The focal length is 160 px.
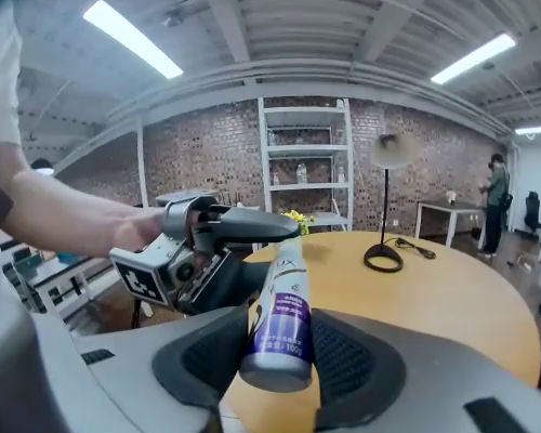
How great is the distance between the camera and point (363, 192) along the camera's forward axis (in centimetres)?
232.7

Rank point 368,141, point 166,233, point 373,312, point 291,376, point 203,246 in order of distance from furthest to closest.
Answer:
1. point 368,141
2. point 373,312
3. point 203,246
4. point 166,233
5. point 291,376

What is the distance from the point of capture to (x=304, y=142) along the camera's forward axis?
7.478 feet

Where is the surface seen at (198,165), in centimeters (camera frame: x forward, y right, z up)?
(249.0, -115.6, 83.1)

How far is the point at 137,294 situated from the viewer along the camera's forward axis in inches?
5.05

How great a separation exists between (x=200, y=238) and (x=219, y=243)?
2.0 centimetres

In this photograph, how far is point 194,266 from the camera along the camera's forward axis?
0.471ft

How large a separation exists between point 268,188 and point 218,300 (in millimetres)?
1676

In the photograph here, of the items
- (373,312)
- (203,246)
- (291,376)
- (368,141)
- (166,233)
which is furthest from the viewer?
(368,141)

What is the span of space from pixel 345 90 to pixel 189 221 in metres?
3.024

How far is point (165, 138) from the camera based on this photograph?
2.443 meters

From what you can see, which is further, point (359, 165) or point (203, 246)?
point (359, 165)

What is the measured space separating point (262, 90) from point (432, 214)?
11.945ft

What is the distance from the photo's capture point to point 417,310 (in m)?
0.266

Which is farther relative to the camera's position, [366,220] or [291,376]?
[366,220]

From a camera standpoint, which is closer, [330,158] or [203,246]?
[203,246]

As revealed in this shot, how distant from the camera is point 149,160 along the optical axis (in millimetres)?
2531

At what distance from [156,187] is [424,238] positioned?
4.991 meters

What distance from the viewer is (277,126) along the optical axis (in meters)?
2.228

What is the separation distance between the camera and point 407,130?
2.063 metres

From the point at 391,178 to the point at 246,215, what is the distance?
2937 mm

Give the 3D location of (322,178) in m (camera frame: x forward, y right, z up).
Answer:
(2.343, 0.778, 0.583)

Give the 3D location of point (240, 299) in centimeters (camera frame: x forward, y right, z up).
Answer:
(15.9, -3.2, -8.7)
